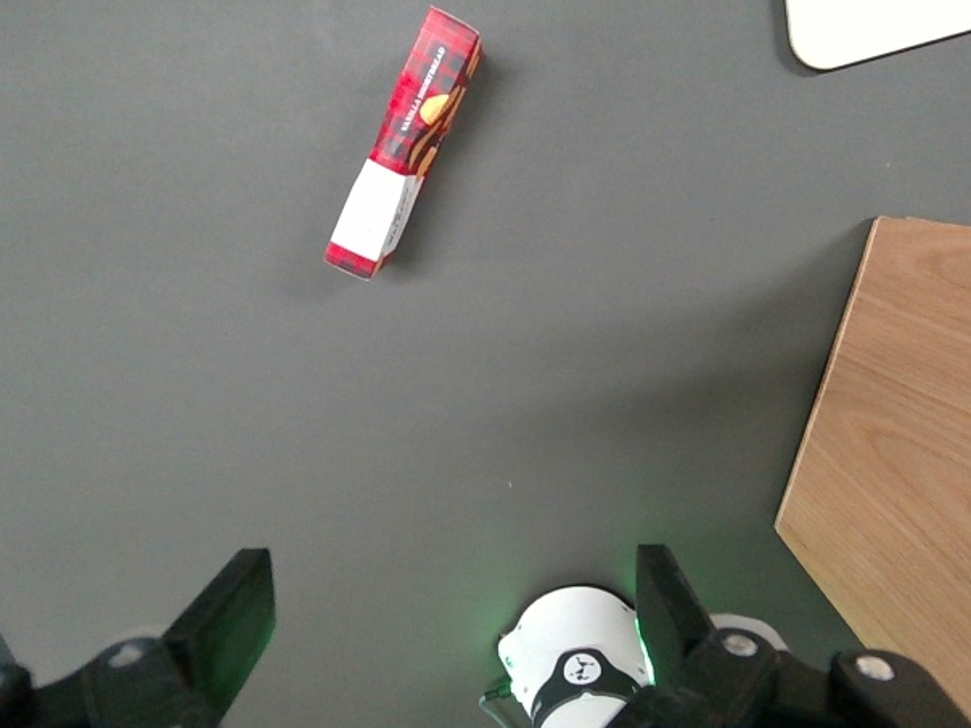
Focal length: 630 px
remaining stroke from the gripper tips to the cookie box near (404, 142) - 0.350 m
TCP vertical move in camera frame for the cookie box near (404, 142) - Up
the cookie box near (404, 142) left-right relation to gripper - Left
